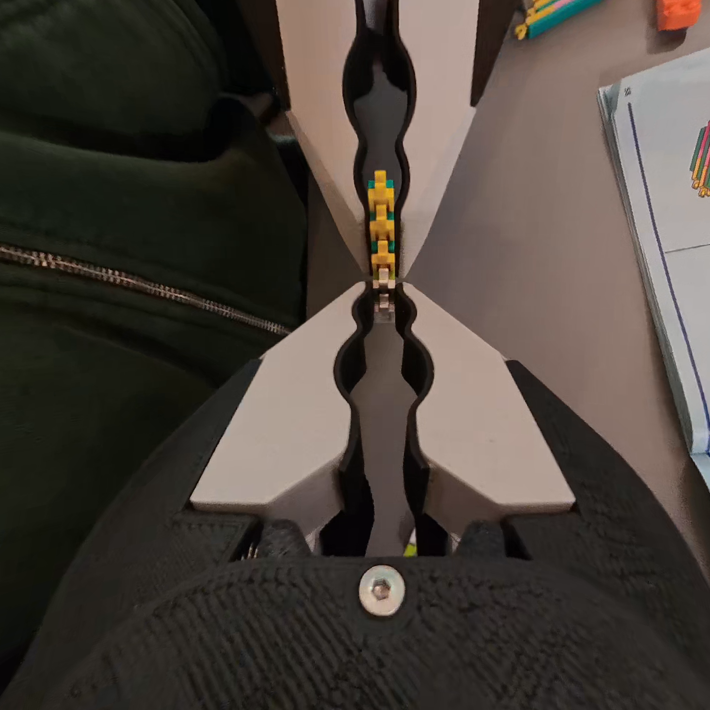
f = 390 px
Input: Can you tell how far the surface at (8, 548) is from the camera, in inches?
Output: 6.1in
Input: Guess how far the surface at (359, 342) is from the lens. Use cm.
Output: 10.5cm
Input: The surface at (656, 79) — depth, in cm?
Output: 17.3cm
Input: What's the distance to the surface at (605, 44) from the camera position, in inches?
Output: 7.5in
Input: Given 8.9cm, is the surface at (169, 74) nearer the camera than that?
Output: no
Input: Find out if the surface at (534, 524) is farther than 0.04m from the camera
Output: yes
